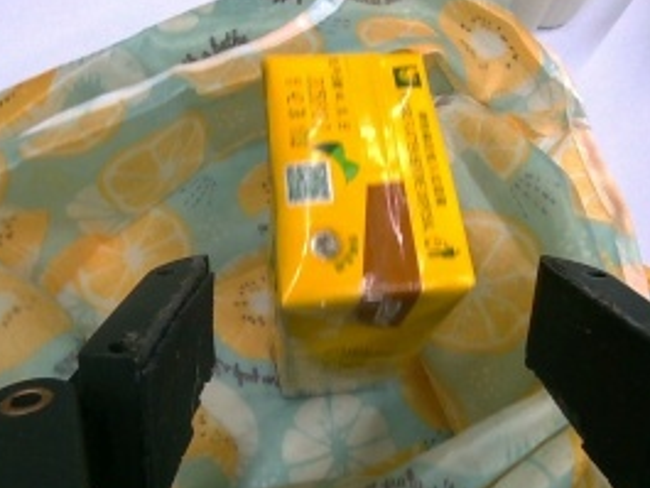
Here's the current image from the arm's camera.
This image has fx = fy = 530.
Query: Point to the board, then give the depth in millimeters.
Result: Not visible.
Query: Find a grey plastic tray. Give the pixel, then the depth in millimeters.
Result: No grey plastic tray in this image.
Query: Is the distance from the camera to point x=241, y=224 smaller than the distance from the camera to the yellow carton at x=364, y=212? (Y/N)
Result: N.
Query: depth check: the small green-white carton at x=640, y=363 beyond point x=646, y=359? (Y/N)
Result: Not found.
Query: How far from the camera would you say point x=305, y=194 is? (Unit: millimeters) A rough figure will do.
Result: 111mm.
